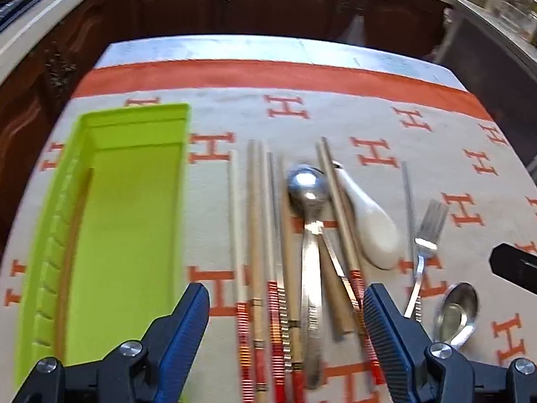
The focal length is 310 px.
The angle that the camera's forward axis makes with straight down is 36°.
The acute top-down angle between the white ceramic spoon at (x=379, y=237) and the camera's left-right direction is 65°.
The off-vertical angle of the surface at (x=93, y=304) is 89°.
